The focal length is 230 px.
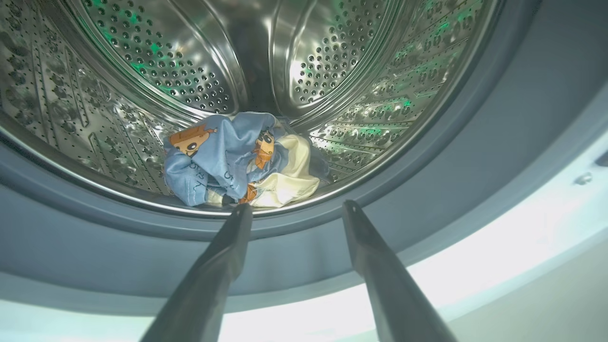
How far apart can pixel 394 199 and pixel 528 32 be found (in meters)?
0.12

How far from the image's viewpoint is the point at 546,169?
0.338 feet

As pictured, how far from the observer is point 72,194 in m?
0.15

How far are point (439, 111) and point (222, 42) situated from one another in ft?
1.12

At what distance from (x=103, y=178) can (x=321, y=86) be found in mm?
354

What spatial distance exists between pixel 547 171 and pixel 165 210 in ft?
0.83

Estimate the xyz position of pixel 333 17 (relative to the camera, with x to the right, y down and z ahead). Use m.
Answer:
(0.048, -0.233, 0.363)

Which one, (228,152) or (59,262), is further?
(228,152)

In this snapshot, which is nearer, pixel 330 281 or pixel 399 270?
pixel 399 270

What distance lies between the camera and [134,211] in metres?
0.18

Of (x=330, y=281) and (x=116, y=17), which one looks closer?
(x=330, y=281)

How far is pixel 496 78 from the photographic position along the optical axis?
4.90 inches

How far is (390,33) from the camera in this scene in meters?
0.37

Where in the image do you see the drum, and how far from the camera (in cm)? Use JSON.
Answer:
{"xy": [333, 71], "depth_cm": 41.7}

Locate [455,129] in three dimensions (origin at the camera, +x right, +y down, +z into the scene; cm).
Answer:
(9.8, -2.3, 14.8)

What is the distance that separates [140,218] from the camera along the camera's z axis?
17.7cm

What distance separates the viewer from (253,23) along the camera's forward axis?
14.07 inches

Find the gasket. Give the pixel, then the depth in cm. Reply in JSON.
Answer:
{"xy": [95, 237], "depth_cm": 14.6}

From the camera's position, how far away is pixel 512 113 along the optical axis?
115 mm

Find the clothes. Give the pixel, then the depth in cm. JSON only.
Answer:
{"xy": [237, 159], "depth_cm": 21.9}
